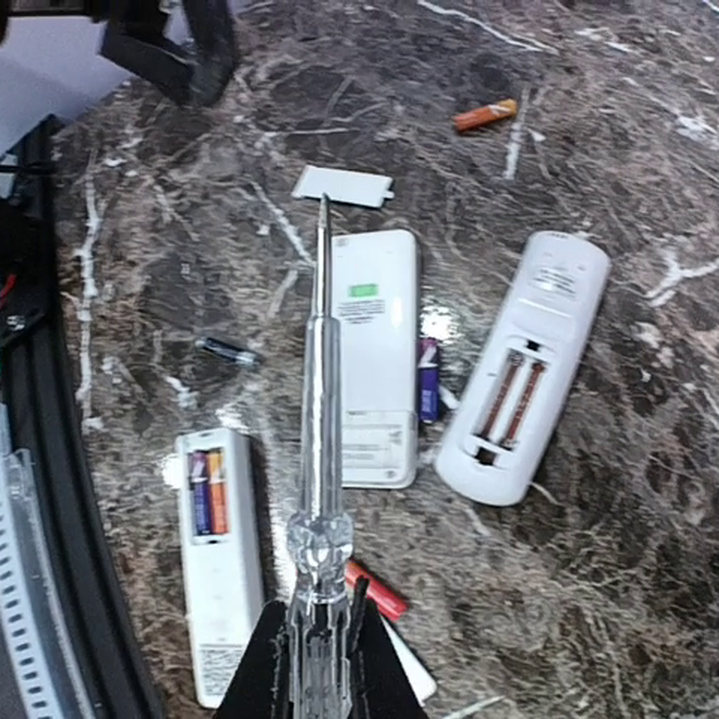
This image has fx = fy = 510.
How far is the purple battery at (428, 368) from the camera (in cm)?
26.1
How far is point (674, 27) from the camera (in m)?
0.274
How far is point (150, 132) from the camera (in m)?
0.417
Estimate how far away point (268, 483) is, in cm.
26.8
